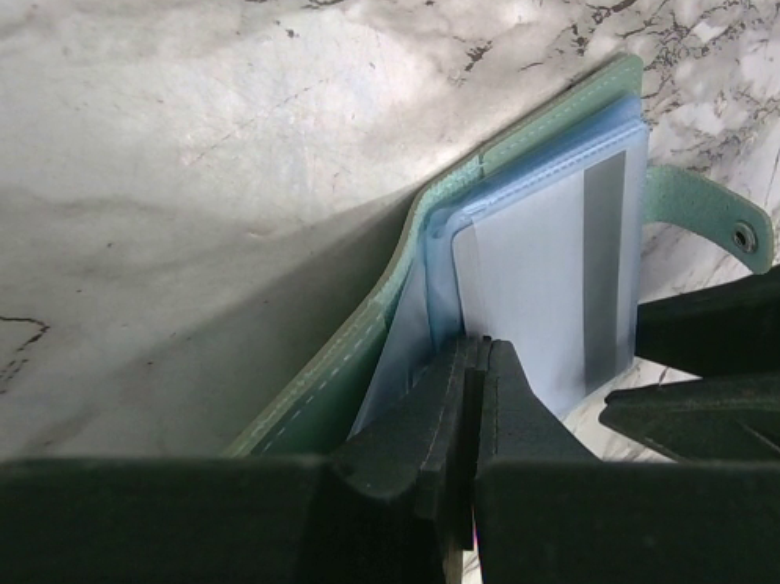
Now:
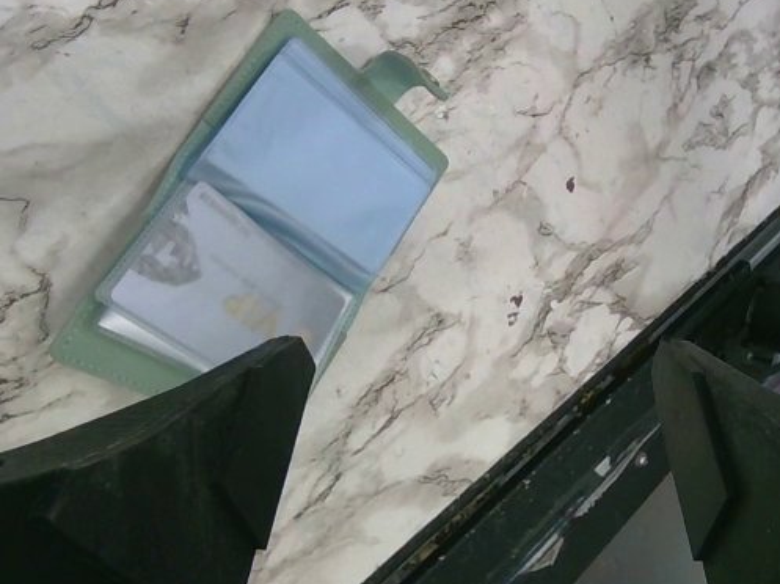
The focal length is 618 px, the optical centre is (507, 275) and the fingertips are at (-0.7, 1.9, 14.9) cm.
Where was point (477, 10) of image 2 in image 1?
[708, 160]
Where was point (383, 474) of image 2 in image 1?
out of view
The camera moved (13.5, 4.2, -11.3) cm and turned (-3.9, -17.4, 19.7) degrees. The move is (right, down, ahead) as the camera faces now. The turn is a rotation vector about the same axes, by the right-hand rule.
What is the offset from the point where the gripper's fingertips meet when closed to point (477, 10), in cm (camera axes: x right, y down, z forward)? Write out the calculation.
Match in image 1: (708, 160)
Lens distortion: small
Corrected for the turn = (708, 160) rotated by (3.9, 17.4, -19.7) degrees = (877, -13)
Disparity in x = 877 - 477 = 400 px
Pixels from centre = 877 - 507 = 370 px
Depth = (focal length × move right - pixels from centre × move ahead) / disparity = (618 × 13.5 - 370 × (-11.3)) / 400 = (8343 - (-4181)) / 400 = 12524 / 400 = 31.3 cm
Right of the camera = (x - centre x) × depth / focal length = (477 - 507) × 31.3 / 618 = -1.5 cm
Down from the camera = (y - centre y) × depth / focal length = (10 - 275) × 31.3 / 618 = -13.4 cm
From the fingertips = (right, down, depth) - fingertips = (-1.5, -13.4, 31.3) - (-0.7, 1.9, 14.9) = (-0.8, -15.3, 16.4) cm
Is that point where the fingertips would close? no
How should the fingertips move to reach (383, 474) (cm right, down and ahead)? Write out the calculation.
Match in image 1: out of view, so can't triangulate
Depth by eye ≈ 33.6 cm
Right of the camera = (x - centre x) × depth / focal length = (383 - 507) × 33.6 / 618 = -6.7 cm
Down from the camera = (y - centre y) × depth / focal length = (474 - 275) × 33.6 / 618 = 10.8 cm
From the fingertips = (right, down, depth) - fingertips = (-6.7, 10.8, 33.6) - (-0.7, 1.9, 14.9) = (-6.0, 8.9, 18.7) cm
Is that point where the fingertips would close? no
